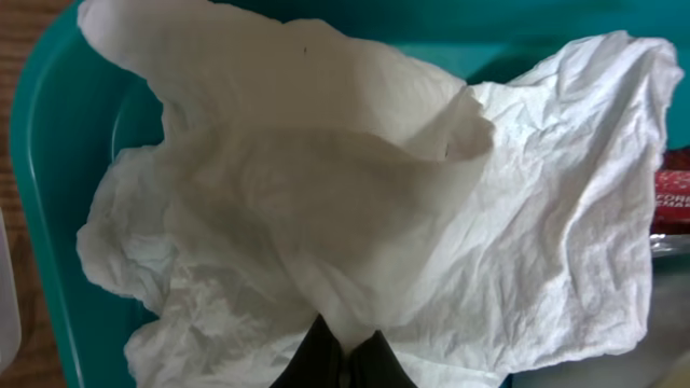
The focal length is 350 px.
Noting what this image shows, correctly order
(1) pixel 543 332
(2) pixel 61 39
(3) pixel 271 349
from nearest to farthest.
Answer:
1. (2) pixel 61 39
2. (3) pixel 271 349
3. (1) pixel 543 332

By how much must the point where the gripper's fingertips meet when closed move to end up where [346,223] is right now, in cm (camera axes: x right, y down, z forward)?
(0.1, -2.5, 1.3)

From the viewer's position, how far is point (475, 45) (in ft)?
0.413

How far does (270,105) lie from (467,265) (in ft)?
0.295

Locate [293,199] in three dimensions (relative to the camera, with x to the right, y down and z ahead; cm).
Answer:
(-1.7, 0.2, 11.0)

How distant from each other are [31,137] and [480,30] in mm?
137

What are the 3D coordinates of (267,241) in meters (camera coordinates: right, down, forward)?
(-0.025, 0.015, 0.110)

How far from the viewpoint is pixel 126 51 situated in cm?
9.6

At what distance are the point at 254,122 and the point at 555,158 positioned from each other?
11.0 cm

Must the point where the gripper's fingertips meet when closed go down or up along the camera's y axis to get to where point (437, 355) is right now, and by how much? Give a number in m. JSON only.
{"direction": "down", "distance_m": 0.023}

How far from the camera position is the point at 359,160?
0.111 m

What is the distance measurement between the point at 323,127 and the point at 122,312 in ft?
0.304

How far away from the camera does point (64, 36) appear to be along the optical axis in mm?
85

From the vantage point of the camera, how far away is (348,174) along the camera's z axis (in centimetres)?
11.0

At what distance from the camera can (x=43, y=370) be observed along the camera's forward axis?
0.122 meters

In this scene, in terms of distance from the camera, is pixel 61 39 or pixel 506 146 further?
pixel 506 146

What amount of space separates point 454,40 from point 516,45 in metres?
0.024

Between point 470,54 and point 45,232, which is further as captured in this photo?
point 470,54

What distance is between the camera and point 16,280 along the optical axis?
0.112m

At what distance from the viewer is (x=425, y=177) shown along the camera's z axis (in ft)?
0.380

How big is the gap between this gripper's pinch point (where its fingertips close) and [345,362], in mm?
26

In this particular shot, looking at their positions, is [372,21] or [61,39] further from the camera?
[372,21]

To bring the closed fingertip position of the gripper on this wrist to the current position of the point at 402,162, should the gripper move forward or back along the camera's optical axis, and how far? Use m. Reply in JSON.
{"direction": "forward", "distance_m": 0.018}

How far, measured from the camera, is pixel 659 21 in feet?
0.357

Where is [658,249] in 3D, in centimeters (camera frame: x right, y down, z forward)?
(12.3, 2.2, 13.6)

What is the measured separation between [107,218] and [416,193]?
9.7 centimetres

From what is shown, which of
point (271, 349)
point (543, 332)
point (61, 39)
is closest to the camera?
point (61, 39)
